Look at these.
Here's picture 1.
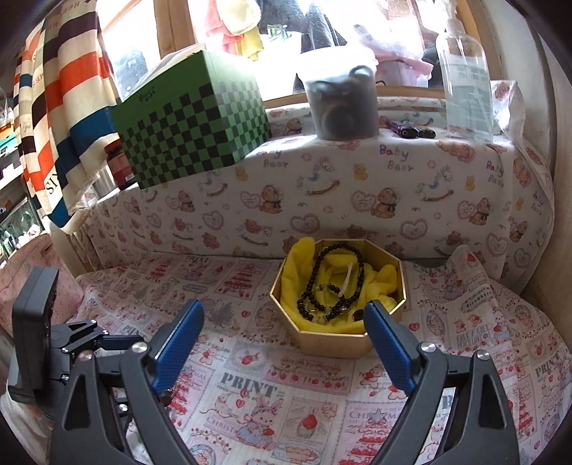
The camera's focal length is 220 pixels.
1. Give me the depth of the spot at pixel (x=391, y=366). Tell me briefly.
I'd say 7.1 cm.
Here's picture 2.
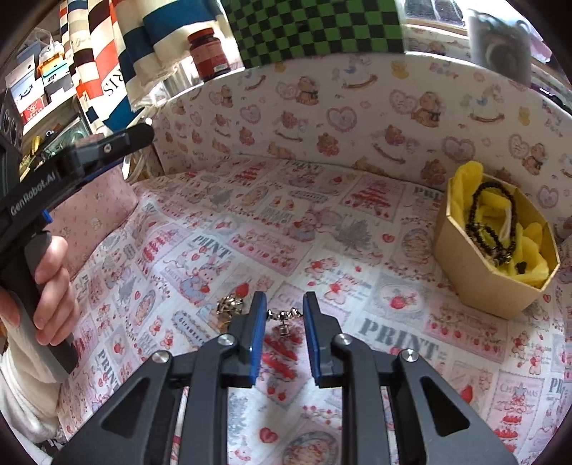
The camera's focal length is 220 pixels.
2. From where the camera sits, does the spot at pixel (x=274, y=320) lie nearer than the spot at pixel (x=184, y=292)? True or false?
True
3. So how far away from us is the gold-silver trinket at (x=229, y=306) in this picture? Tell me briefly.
It's about 14.6 cm away.
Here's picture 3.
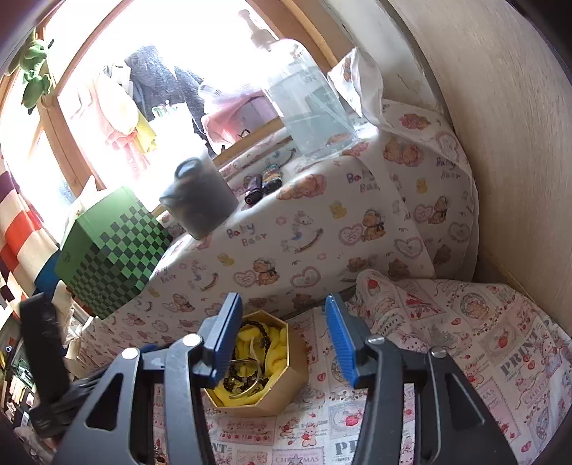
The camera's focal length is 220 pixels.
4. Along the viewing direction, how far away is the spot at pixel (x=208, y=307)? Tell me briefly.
The camera is 27.4 cm from the spot at pixel (x=208, y=307).
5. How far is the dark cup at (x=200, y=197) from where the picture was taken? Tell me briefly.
The dark cup at (x=200, y=197) sits about 22.5 cm away.
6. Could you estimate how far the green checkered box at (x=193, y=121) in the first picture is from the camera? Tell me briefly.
18.6 cm from the camera.
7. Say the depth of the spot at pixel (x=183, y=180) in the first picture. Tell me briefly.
I'd estimate 26.2 cm.
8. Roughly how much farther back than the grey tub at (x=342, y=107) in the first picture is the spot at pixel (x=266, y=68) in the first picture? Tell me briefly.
34.1 cm.
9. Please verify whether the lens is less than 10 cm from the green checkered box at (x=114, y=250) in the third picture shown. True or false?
False
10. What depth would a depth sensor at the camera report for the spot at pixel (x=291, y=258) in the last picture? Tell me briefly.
The spot at pixel (x=291, y=258) in the last picture sits about 23.7 cm away.
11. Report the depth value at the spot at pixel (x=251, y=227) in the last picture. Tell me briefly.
Maybe 21.6 cm.
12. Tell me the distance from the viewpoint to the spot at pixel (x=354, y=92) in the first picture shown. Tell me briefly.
17.4 cm, roughly.
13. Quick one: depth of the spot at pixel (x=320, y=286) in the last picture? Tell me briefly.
It's about 25.8 cm away.
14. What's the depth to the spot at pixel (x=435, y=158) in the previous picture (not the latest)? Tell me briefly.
About 17.5 cm from the camera.
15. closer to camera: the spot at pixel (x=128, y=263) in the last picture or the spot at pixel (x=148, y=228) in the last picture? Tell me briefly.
Pretty sure it's the spot at pixel (x=128, y=263) in the last picture.
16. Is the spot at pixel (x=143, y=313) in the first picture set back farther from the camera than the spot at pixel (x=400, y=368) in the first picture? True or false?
True
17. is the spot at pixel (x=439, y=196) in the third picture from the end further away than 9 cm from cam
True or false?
True
